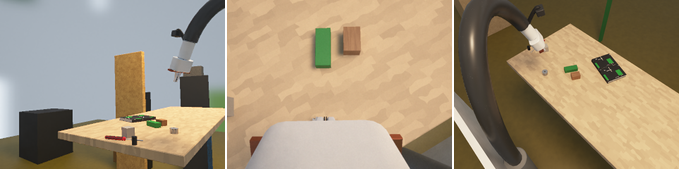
Compute the depth of the point at <275, 42> in camera coordinates. Answer in a sentence.
The distance from the camera to the point at <275, 42> comes out to 39.9 centimetres.
Depth estimate for the block at <323, 48>, please. Answer in a sentence.
From the lens, the block at <323, 48> is about 37.3 centimetres away.
Estimate the camera's range to the point at <280, 111>. Answer in a sentence.
The camera depth at the point at <280, 111> is 37.6 centimetres.
I'd like to know the distance between the block at <323, 48> and the point at <275, 42>. Answer in a sentence.
The distance of the block at <323, 48> from the point at <275, 42> is about 10.3 centimetres.
Give the depth of the point at <330, 72> relative to the camera. Answer in a sentence.
The z-distance from the camera to the point at <330, 72> is 38.9 centimetres.
Taking depth into account, what's the distance between the point at <330, 72> and the point at <248, 10>? Answer in a sentence.
The point at <248, 10> lies at a distance from the point at <330, 72> of about 22.2 centimetres.
